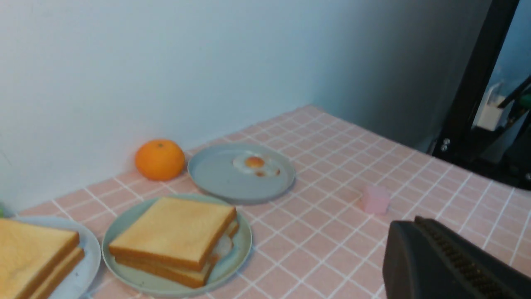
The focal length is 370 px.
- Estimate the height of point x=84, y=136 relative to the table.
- about 0.08 m
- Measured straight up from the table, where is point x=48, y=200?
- about 0.00 m
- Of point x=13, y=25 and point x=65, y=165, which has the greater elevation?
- point x=13, y=25
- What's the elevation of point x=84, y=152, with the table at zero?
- about 0.06 m
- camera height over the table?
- about 0.37 m
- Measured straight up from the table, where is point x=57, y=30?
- about 0.24 m
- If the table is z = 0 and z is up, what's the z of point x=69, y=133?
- about 0.09 m
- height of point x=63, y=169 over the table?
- about 0.04 m
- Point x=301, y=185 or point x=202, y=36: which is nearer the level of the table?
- point x=301, y=185
